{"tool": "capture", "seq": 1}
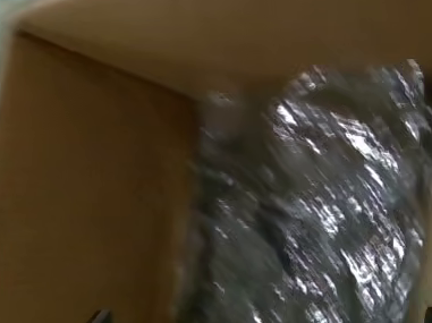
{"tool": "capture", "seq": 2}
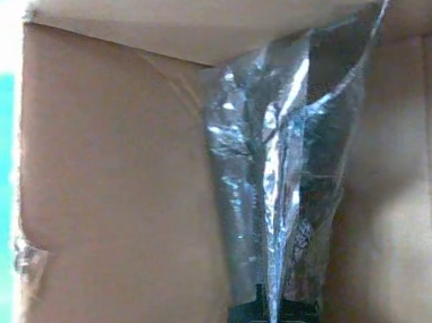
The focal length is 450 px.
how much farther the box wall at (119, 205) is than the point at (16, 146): 3 centimetres
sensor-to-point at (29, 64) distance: 20 centimetres
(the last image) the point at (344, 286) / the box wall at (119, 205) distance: 13 centimetres
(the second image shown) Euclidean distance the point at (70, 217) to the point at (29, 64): 7 centimetres
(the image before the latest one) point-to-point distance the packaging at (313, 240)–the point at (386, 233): 4 centimetres
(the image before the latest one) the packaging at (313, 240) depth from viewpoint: 25 centimetres
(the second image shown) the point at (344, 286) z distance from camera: 24 centimetres
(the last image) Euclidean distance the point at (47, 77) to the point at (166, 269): 12 centimetres
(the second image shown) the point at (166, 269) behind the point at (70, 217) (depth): 4 centimetres
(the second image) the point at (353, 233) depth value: 24 centimetres
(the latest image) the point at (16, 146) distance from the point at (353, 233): 17 centimetres
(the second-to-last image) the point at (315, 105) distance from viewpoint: 26 centimetres
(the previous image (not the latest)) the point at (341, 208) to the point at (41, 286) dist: 17 centimetres
